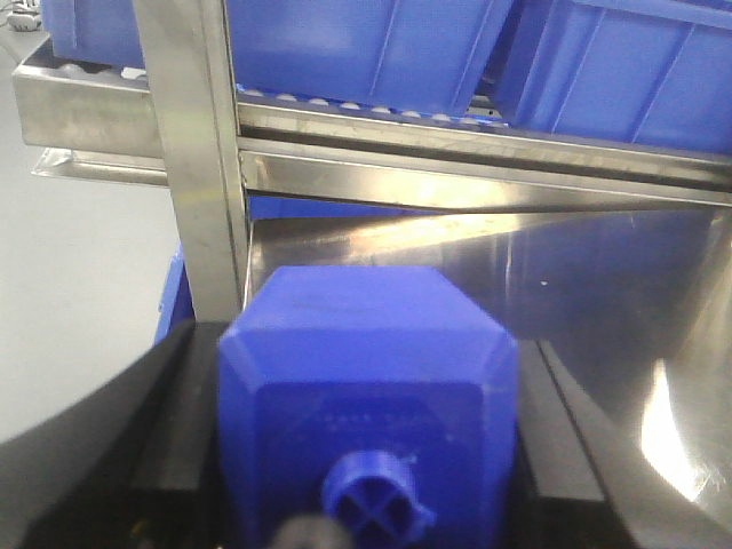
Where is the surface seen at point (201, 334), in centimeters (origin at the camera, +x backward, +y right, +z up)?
(-10.3, -2.7, -1.5)

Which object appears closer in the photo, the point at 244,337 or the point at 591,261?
the point at 244,337

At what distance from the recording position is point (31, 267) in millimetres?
1447

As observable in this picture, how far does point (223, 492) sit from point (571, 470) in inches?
1.86

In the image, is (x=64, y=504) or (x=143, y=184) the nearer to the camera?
(x=64, y=504)

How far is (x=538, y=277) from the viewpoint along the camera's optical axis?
506mm

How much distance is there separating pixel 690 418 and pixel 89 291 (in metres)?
1.362

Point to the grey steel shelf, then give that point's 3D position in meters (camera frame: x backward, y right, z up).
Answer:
(458, 172), at (-0.567, 0.106, 0.078)

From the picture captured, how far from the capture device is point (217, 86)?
1.497ft

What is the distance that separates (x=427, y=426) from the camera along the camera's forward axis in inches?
2.94

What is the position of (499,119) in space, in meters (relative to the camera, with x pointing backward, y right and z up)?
(-0.648, 0.168, 0.148)

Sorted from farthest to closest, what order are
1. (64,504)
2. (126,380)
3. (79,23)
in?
(79,23)
(126,380)
(64,504)

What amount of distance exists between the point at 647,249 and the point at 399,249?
0.246m

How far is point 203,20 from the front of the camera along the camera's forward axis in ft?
1.351

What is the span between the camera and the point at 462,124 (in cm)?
58.9

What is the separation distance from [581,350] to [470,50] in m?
0.327

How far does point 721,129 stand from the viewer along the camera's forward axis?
0.625 meters

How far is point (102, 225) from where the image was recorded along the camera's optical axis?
1578 millimetres

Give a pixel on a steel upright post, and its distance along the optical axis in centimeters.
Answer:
(200, 172), 49.6 centimeters
